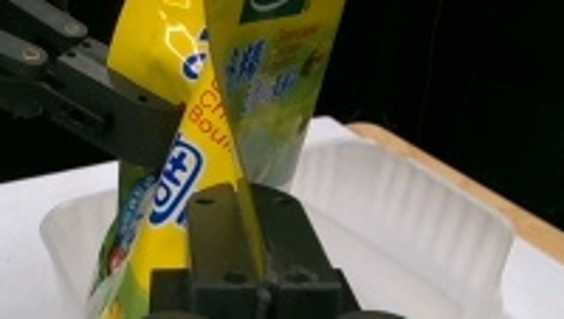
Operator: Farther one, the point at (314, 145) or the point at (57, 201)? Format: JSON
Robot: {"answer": "point at (57, 201)"}
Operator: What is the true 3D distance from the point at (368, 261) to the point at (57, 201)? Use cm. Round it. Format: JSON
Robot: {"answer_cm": 26}
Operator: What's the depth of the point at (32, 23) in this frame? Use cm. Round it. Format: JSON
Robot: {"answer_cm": 19}
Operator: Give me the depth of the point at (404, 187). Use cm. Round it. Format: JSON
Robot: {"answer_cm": 41}
